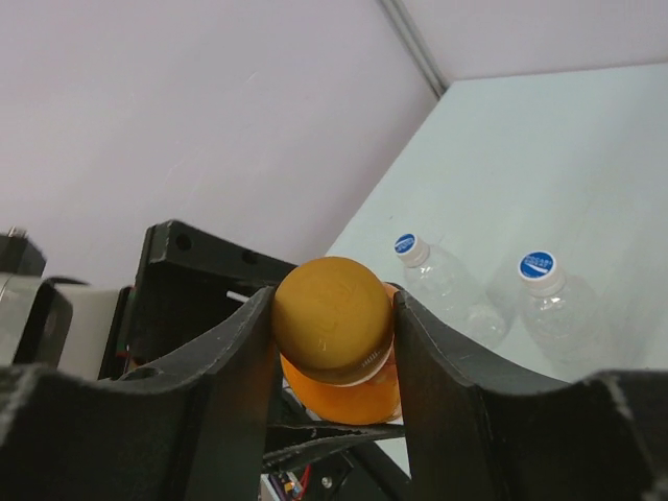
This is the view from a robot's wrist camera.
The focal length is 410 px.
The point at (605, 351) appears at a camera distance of 0.441 m.
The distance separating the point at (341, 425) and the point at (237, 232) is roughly 0.672 m.
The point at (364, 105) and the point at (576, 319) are 0.684 m apart.
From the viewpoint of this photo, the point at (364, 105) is 0.887 m away.
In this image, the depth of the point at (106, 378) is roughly 0.164 m.
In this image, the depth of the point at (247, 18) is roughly 0.707 m.
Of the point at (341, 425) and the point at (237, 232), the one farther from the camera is the point at (237, 232).
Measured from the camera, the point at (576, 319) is 0.332 m away.
